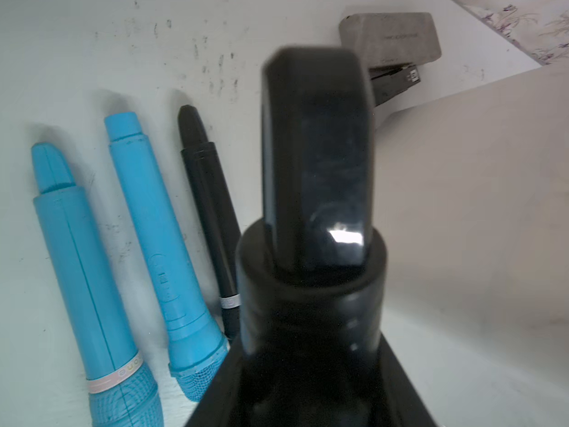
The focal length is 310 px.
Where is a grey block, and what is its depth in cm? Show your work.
Position in the image: (389, 34)
Edge pixels: (387, 13), (392, 65)
Size in the image = sqrt((392 - 387)^2 + (65 - 13)^2) = 52 px
Actual size ≈ 6.6 cm
Distance from the camera = focal length * actual size / size in the image = 310 * 6.6 / 52 = 39.3 cm
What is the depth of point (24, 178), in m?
0.237
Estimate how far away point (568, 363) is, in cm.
11.3
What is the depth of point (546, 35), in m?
0.670
